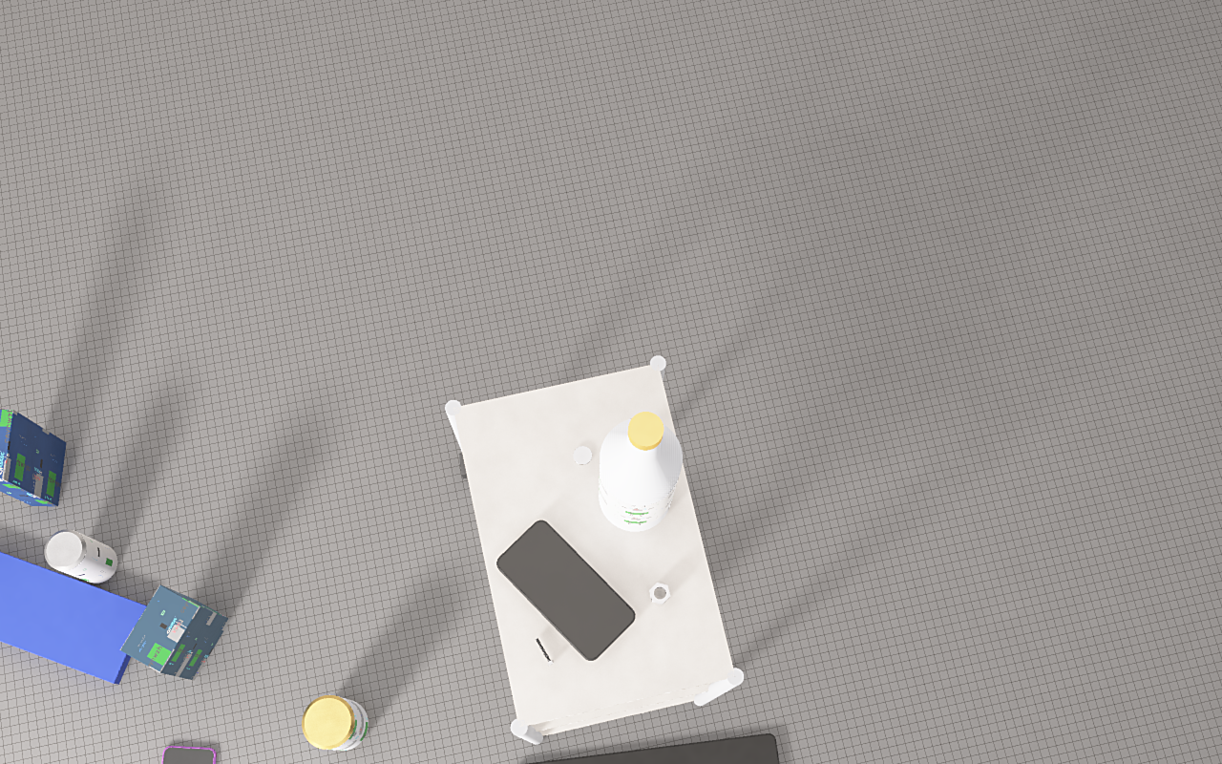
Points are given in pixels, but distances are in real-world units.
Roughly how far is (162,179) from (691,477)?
0.889 metres

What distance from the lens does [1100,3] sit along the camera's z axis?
2.188 m

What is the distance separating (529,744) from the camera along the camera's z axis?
1.887m

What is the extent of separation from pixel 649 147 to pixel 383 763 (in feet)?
3.125

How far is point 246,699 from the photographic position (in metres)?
1.897

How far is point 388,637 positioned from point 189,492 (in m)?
0.345

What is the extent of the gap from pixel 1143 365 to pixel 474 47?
3.568 feet

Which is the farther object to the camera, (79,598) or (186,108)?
(186,108)

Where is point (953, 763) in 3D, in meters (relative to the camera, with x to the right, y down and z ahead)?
(0.454, 0.506, 1.889)

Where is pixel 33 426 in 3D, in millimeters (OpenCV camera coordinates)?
(-757, 58, 1869)

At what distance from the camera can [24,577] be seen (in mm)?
1913

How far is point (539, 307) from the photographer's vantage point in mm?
2047

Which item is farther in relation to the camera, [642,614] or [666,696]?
[666,696]

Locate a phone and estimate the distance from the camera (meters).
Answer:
(566, 590), 1.451 meters

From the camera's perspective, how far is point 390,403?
79.01 inches

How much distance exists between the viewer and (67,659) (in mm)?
1885

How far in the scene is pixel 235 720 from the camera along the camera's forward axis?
1890 mm

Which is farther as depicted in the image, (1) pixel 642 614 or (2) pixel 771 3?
(2) pixel 771 3
